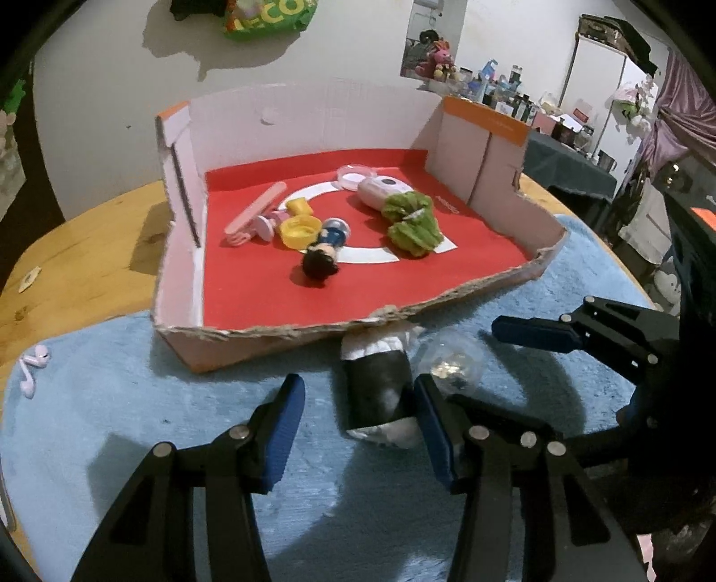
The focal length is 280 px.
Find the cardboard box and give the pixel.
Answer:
(340, 251)

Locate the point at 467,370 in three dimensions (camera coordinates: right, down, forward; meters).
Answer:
(0.061, 0.034, 0.144)

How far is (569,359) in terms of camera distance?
15.8 cm

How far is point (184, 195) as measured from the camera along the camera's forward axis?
0.515 ft

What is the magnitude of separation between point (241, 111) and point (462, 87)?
4.059 feet

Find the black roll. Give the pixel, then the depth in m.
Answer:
[376, 390], 0.120 m

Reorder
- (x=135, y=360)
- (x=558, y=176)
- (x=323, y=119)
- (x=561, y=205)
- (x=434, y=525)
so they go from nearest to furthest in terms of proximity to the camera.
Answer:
(x=434, y=525) < (x=135, y=360) < (x=323, y=119) < (x=561, y=205) < (x=558, y=176)

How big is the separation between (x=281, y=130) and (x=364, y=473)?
28.7 cm

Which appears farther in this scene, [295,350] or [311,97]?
[311,97]

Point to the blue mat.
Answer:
(112, 403)

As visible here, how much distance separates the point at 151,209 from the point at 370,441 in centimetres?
32.4

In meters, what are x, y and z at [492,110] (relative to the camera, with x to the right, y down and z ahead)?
(0.129, -0.195, 0.190)

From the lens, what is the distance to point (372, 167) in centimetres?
28.9

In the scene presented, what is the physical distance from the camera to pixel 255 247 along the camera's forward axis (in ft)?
0.632

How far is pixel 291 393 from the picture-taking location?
0.103m

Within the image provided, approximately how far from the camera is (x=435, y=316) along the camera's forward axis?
6.69 inches

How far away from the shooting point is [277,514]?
9.3cm

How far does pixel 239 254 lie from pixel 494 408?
0.619 ft

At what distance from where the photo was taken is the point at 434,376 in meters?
0.141

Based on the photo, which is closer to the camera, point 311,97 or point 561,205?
point 311,97

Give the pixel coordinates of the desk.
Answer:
[90, 233]
